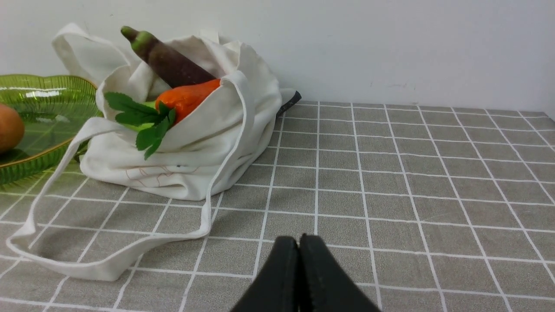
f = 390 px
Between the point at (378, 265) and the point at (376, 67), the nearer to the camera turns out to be the point at (378, 265).
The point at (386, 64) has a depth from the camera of 0.57 m.
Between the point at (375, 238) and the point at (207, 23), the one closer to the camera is the point at (375, 238).
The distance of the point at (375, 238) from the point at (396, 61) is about 0.31 m.
